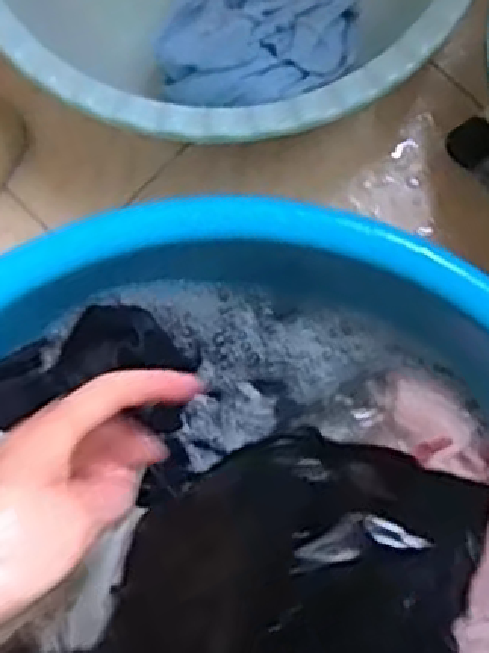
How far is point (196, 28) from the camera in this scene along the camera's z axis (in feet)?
2.111

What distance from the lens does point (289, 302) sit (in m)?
0.615

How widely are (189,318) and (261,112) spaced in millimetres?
137

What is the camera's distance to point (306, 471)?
42.0 cm

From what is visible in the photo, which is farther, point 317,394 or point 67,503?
point 317,394

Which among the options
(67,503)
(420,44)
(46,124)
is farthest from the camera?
(46,124)

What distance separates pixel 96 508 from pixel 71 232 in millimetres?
191

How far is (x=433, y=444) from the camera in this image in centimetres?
60.1

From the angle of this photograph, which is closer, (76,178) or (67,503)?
(67,503)

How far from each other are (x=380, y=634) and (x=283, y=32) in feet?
1.347

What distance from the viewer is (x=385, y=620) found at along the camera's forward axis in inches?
15.72

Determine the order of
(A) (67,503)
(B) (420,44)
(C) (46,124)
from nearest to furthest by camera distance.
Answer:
(A) (67,503) < (B) (420,44) < (C) (46,124)

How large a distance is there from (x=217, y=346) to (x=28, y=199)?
21.4 centimetres

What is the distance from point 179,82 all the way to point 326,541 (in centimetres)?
38.4

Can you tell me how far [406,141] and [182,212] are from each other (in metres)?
0.257

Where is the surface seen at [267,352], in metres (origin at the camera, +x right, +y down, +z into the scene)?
(0.015, 0.016, 0.612)

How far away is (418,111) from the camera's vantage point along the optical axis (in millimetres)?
728

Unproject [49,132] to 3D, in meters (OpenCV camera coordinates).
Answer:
(-0.146, -0.146, 0.716)

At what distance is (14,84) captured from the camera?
708 mm

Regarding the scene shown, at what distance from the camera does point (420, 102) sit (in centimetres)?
72.9

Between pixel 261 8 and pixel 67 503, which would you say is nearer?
pixel 67 503

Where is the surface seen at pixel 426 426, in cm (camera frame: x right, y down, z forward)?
(11.4, 6.2, 60.2)

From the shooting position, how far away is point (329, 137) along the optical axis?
2.411 feet
